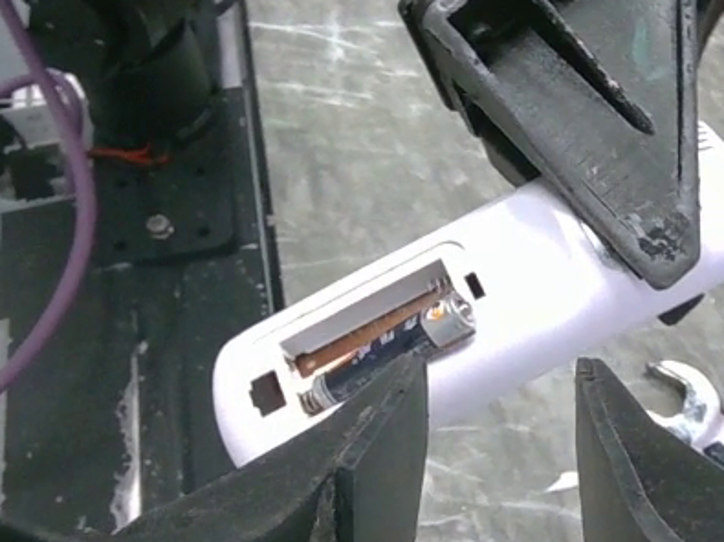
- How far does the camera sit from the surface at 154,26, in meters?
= 0.37
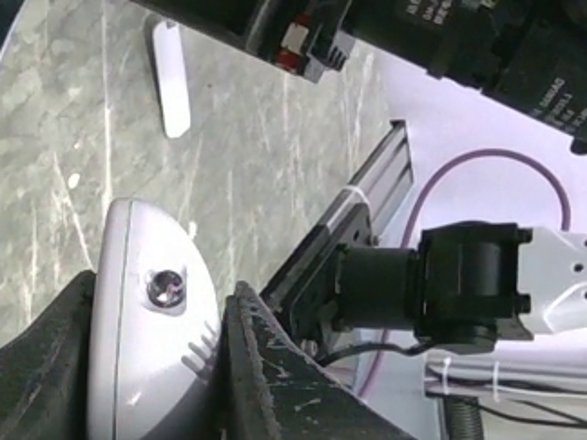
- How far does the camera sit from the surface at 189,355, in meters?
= 0.11
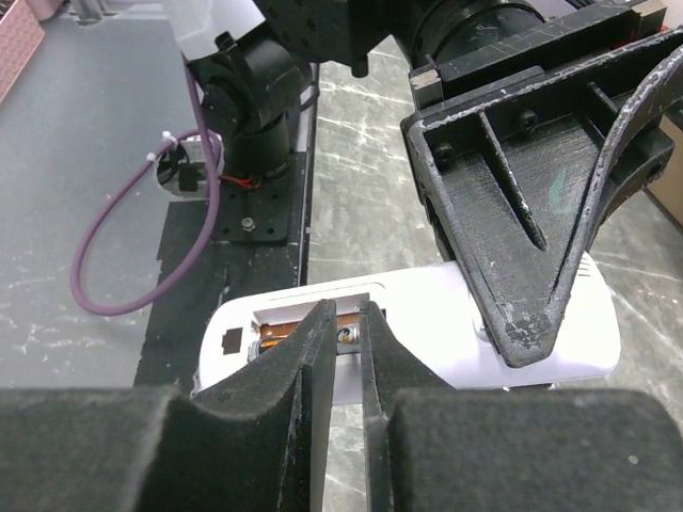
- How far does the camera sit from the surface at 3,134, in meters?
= 0.50
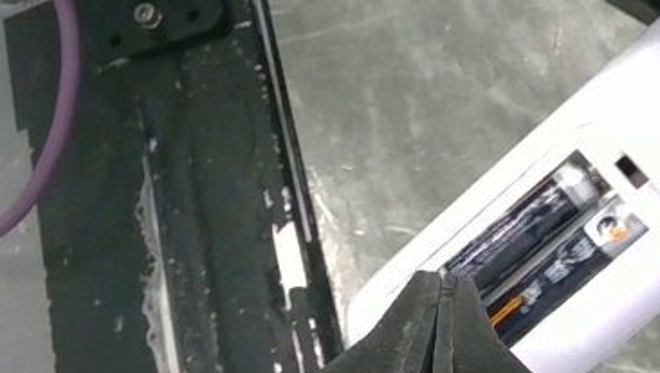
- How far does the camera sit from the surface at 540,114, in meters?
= 0.34
